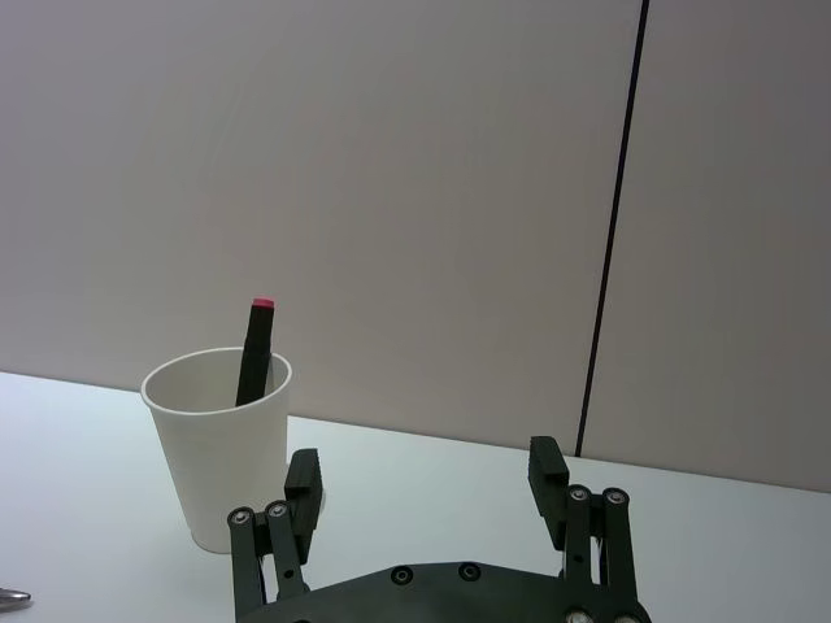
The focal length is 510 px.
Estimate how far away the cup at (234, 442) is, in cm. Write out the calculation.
Actual size ≈ 7.3 cm
Edges: (169, 466), (285, 425)
Size in pixels = sqrt((285 - 169)^2 + (466 - 425)^2) = 123 px
Depth = focal length * actual size / size in pixels = 510 * 7.3 / 123 = 30.3 cm
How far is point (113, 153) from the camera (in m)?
0.435
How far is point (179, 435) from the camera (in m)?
0.285
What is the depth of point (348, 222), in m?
0.415
